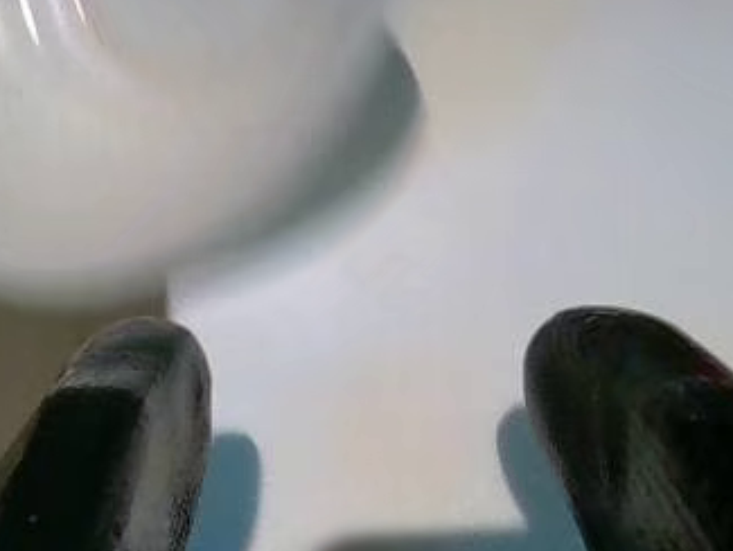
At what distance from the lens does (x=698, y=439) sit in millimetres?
73

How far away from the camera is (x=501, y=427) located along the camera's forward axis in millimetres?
142

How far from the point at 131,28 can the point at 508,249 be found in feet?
0.387

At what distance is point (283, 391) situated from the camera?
16.0 centimetres

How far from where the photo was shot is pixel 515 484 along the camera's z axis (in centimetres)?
13.3

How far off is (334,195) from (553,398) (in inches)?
4.39

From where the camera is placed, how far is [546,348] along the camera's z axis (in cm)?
10.4

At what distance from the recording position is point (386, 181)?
0.205 m

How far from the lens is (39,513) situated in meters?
0.064

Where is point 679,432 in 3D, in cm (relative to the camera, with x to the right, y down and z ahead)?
(2.5, 1.2, 7.4)

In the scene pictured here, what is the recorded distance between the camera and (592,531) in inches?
3.65

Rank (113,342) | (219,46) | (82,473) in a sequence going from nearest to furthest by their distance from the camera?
(82,473), (113,342), (219,46)

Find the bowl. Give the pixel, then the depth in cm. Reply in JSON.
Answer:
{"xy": [111, 7], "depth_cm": 23.3}

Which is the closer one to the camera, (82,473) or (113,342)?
(82,473)

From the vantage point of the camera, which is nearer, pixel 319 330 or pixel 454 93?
pixel 319 330

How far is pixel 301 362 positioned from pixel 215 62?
3.69 inches

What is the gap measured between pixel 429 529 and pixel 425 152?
4.11 inches

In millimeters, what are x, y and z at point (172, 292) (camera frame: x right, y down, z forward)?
(-41, 3, 190)
